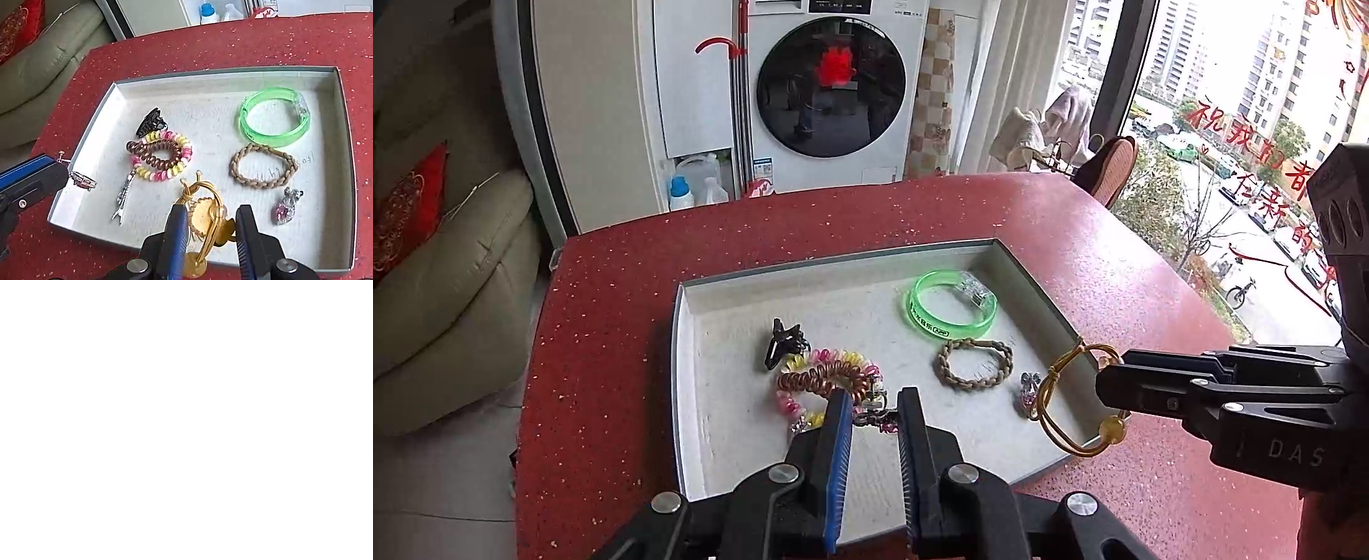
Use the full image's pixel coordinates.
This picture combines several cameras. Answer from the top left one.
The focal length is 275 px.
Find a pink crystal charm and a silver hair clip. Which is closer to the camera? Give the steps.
Pink crystal charm: pixel (288, 207), depth ≈ 21.9 cm
Silver hair clip: pixel (124, 200), depth ≈ 27.7 cm
Compare the depths: 21.9 < 27.7
Closer: pink crystal charm
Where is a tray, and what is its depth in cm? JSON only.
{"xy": [347, 153], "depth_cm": 21.8}
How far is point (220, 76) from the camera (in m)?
0.32
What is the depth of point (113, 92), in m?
0.36
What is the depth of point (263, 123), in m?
0.29
